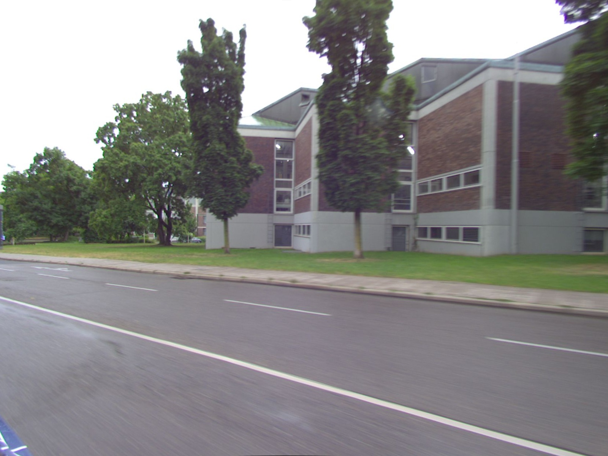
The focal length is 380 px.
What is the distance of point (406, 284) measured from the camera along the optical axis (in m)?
11.8

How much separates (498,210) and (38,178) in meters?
56.3

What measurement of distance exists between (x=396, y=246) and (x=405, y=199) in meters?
3.91

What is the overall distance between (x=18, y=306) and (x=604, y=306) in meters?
12.7

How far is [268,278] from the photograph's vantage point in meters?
13.8

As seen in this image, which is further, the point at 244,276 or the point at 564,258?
the point at 564,258

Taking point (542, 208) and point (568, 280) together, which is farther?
point (542, 208)

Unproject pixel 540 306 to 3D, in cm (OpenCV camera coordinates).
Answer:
(505, 164, 834)

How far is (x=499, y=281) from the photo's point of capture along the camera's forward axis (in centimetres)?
1139

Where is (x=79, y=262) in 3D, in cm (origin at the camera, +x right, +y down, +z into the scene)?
(-1455, 216, 2403)

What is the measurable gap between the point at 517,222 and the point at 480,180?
484 centimetres

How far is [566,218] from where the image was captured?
1946 cm

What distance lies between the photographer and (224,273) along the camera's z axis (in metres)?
15.9

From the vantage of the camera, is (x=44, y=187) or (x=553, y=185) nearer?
(x=553, y=185)

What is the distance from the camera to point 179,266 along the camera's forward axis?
19.2 meters

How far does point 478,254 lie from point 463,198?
313cm

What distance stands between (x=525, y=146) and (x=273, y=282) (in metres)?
14.5

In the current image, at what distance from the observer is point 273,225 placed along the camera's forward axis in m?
31.0

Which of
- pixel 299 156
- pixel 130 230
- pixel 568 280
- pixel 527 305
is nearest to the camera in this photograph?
pixel 527 305

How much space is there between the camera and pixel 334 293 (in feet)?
36.7

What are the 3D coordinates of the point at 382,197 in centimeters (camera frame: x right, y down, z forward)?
(363, -140, 1773)

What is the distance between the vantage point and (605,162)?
12996mm

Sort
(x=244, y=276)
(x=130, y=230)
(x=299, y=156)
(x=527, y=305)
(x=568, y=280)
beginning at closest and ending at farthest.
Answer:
(x=527, y=305)
(x=568, y=280)
(x=244, y=276)
(x=299, y=156)
(x=130, y=230)
